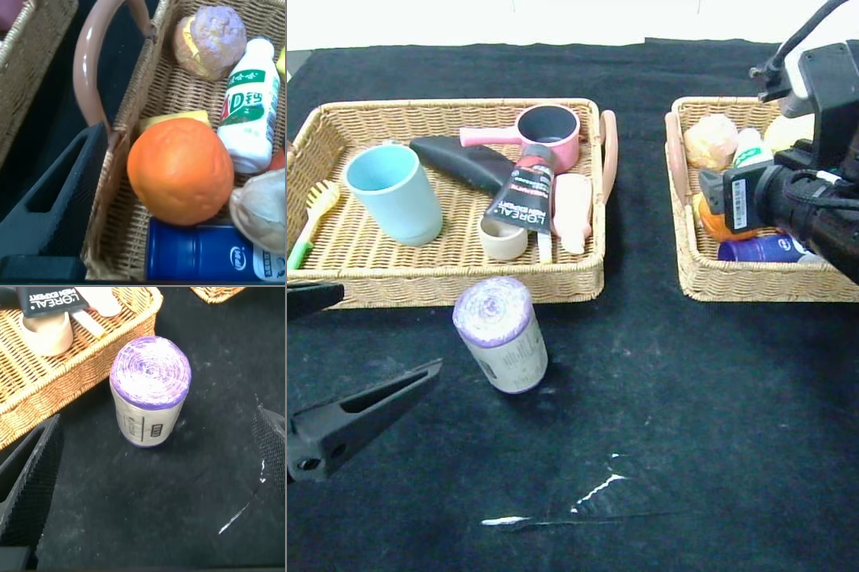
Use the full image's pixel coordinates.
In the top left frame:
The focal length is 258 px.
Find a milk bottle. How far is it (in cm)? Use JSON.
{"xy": [250, 103], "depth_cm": 23.0}
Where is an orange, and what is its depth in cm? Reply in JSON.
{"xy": [179, 171], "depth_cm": 15.7}
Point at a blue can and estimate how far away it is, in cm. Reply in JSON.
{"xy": [200, 253], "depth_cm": 17.2}
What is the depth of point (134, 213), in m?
0.23
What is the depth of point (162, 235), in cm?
17.5
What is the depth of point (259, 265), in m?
0.17
